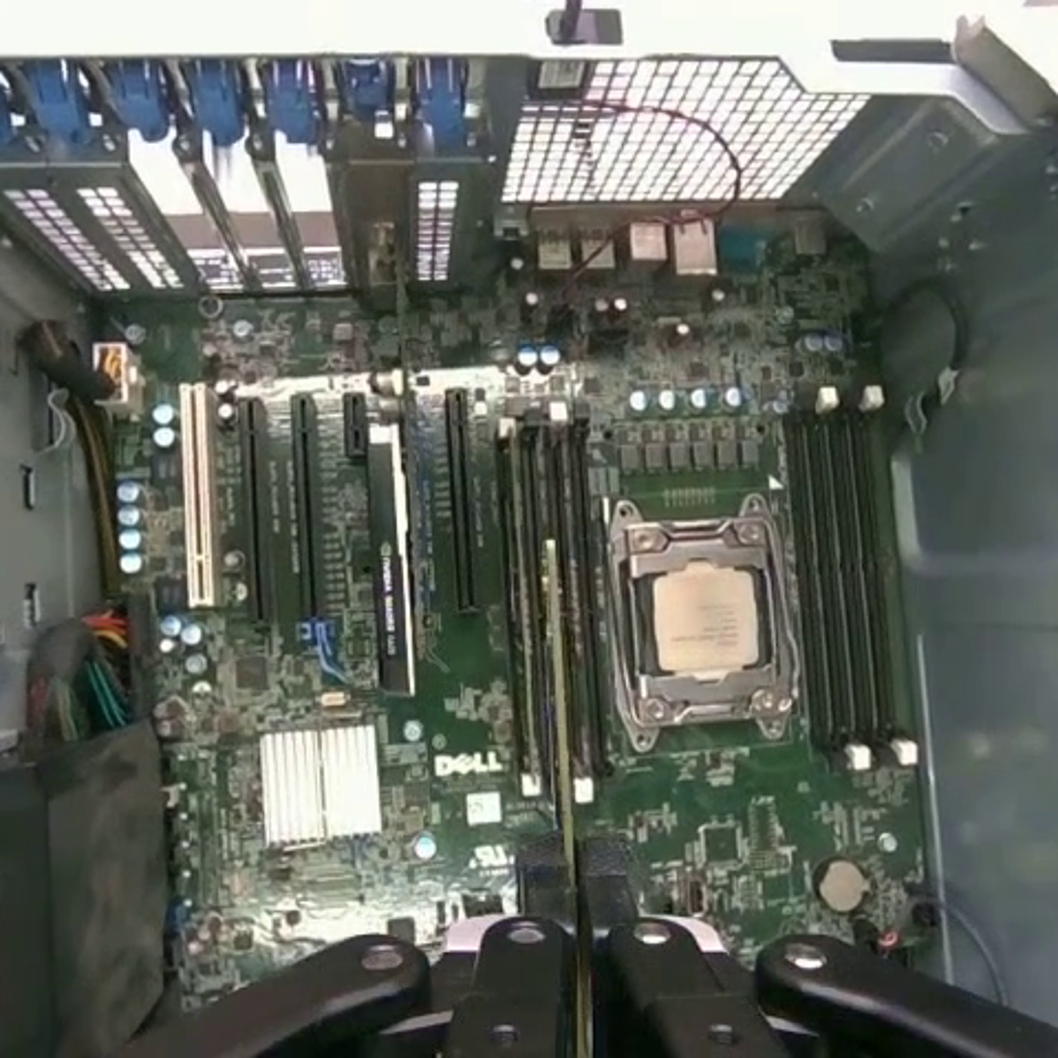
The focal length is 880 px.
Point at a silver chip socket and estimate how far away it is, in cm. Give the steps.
Location: (702, 620)
Edges: (698, 521), (707, 722)
Apparent span = sqrt((707 - 698)**2 + (722 - 521)**2) = 201 px
Real span ~ 8.2 cm
Depth = focal length * real span / apparent span = 880 * 8.2 / 201 = 35.9 cm
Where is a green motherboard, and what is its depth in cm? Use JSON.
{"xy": [719, 805], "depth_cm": 36.0}
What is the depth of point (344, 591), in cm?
34.8
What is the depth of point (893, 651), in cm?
37.3
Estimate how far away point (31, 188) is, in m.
0.252
